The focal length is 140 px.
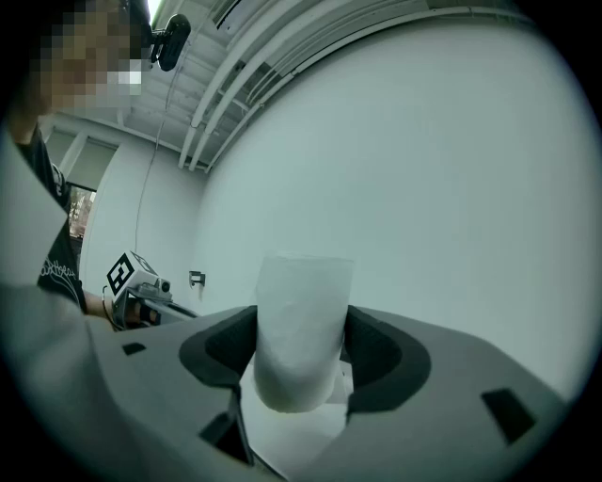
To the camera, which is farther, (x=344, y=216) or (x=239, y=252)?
(x=239, y=252)

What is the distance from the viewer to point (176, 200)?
1.659 meters

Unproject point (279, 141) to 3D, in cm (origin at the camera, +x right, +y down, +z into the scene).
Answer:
(-10.5, -49.5, 64.7)

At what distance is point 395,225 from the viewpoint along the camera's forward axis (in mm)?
253

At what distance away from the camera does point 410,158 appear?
24.8cm

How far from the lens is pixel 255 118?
1.164m

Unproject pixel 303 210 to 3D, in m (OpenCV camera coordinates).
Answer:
(0.009, -0.084, 0.427)

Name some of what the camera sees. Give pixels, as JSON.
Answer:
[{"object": "roll", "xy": [301, 329]}]

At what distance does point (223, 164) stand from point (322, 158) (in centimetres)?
151.5

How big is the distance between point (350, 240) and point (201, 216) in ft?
6.099

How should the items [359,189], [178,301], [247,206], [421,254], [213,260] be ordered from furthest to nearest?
[178,301] → [213,260] → [247,206] → [359,189] → [421,254]

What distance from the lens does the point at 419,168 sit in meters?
0.234

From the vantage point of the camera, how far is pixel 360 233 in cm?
29.8

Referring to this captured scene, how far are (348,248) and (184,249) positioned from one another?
87.48 inches

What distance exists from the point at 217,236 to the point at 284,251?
2.352 ft

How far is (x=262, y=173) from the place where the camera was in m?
0.671

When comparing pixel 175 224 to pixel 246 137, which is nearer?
pixel 246 137

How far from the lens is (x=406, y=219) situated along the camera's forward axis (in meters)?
0.239
